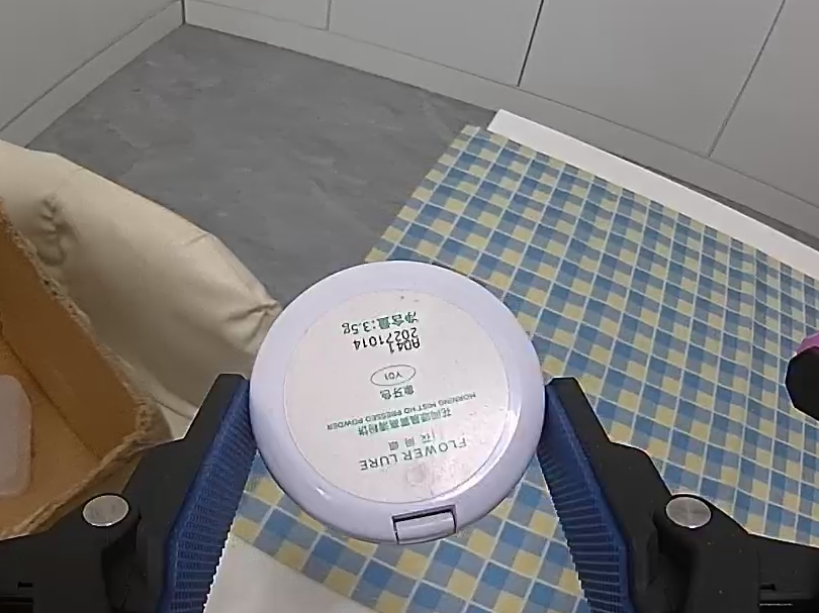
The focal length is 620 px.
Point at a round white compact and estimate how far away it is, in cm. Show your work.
Position in the image: (397, 398)
Endpoints: (272, 476), (521, 327)
Apparent span = sqrt((521 - 272)**2 + (476 - 327)**2) = 290 px
Actual span ~ 5.5 cm
Distance = focal length * actual span / apparent span = 620 * 5.5 / 290 = 11.8 cm
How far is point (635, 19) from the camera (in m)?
1.156
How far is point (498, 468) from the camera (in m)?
0.105
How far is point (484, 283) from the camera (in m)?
0.454
